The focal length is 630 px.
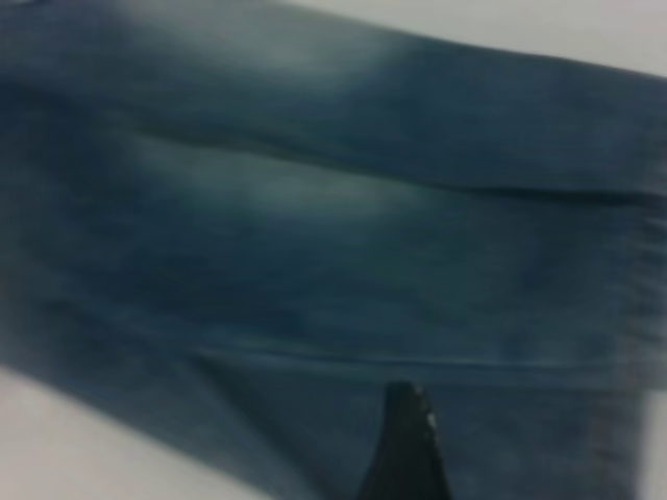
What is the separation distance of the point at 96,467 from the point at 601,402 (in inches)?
7.87

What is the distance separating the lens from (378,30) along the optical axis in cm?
30.6

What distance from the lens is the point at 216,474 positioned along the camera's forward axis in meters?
0.249

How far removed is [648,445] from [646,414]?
12mm

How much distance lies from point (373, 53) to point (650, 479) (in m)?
0.216

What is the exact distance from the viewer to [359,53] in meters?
0.303

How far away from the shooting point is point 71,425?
259 millimetres

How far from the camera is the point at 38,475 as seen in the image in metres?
0.253

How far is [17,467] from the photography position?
0.254 meters

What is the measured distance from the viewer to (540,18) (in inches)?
12.03

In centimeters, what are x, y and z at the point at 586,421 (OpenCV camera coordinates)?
(9.9, 6.4, 24.7)

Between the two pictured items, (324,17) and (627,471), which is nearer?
(627,471)

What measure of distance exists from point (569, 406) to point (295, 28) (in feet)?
0.689

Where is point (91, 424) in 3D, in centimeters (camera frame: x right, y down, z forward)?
(-9.6, 6.8, 25.9)

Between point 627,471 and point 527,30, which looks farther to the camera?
point 527,30

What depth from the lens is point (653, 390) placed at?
9.82 inches

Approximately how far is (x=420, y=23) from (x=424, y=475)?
0.264 metres

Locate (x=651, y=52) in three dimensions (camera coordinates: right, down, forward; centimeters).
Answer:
(14.9, -9.4, 29.5)

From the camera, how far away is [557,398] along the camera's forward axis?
0.248 m

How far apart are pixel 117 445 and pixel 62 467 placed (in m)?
0.023
